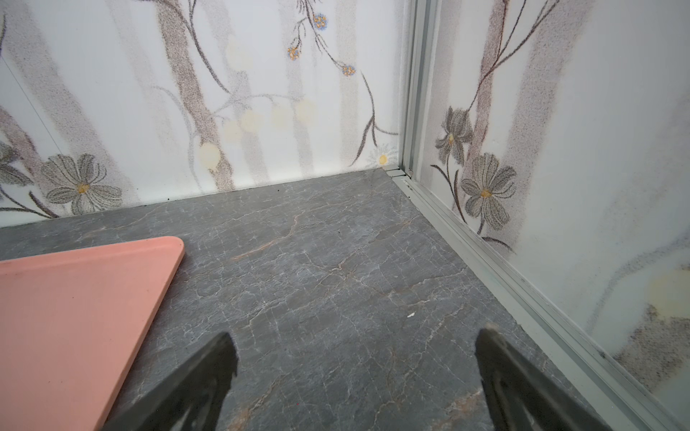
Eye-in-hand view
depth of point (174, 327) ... 23.1 cm
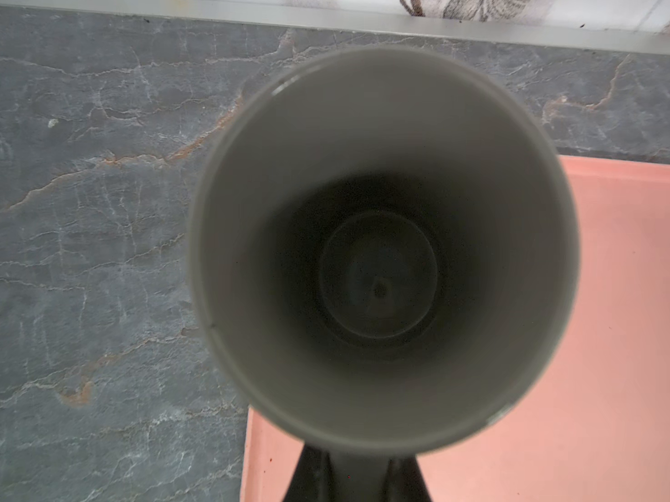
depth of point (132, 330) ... 21.5 cm
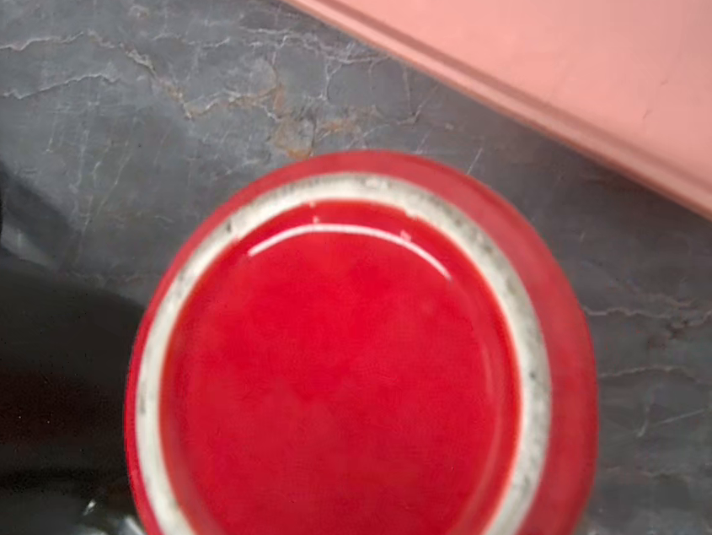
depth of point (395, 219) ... 8.5 cm
